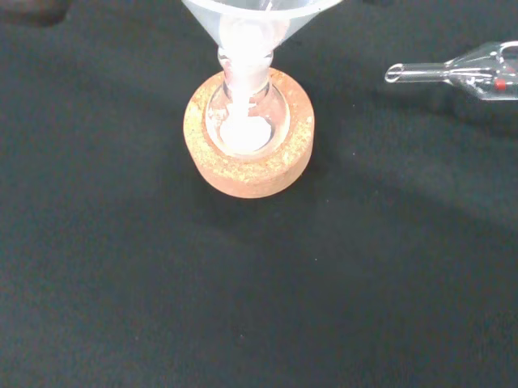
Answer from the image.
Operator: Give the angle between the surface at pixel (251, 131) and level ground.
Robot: ~46 deg
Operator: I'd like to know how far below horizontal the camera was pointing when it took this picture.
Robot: ~70 deg
